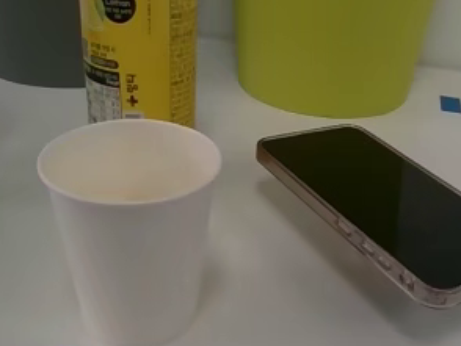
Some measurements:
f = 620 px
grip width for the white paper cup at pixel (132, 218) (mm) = 58
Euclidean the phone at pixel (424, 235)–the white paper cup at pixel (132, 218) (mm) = 144
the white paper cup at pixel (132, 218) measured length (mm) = 97
